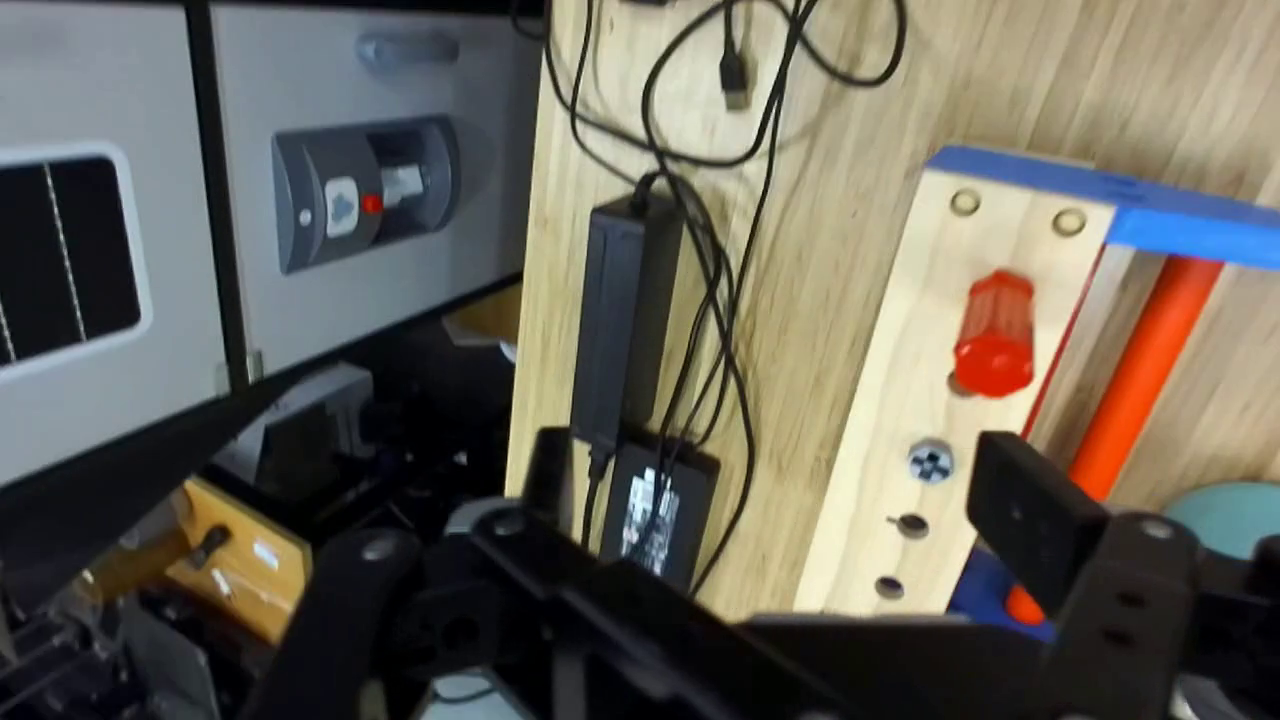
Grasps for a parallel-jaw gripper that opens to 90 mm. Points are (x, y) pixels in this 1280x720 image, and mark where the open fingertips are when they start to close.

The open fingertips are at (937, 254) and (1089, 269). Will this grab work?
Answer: No

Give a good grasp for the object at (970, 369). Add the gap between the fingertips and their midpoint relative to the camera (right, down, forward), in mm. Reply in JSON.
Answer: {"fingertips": [[927, 328], [1072, 348]], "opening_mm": 46, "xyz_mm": [125, -9, 258]}

